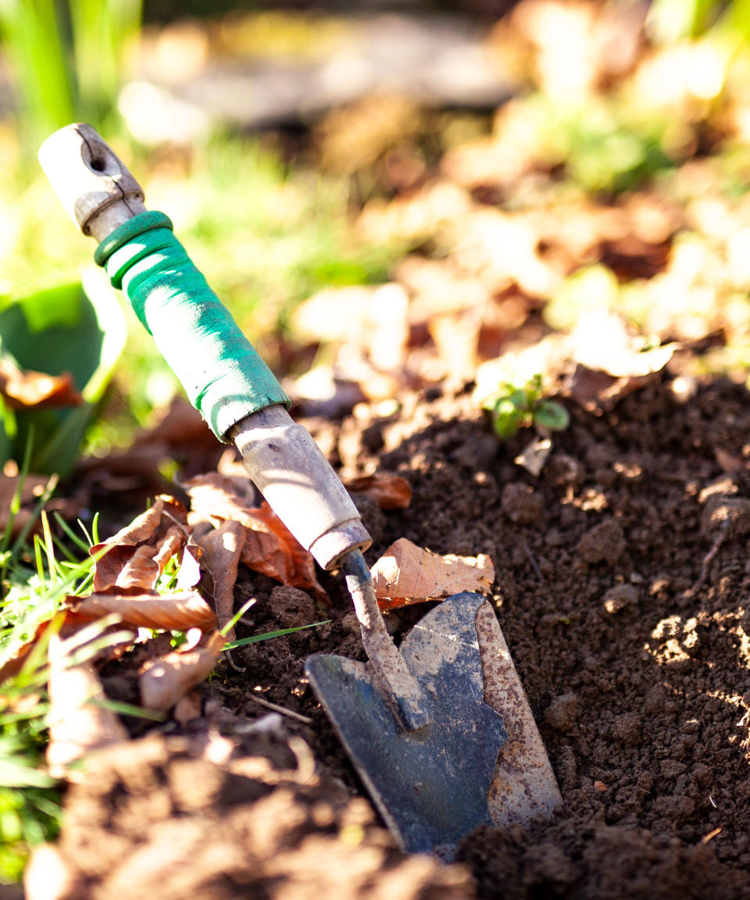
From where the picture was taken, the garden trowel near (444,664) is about 36.4 centimetres away.
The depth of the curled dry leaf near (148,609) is 33.8 centimetres.
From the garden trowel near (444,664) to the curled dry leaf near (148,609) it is 9.2 centimetres.
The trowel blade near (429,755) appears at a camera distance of 34.7 centimetres.
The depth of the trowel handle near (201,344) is 35.3 centimetres.
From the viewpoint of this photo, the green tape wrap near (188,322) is 35.5 centimetres away.
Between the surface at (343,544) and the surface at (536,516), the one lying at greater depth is the surface at (536,516).
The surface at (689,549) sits 41.2 centimetres from the camera.
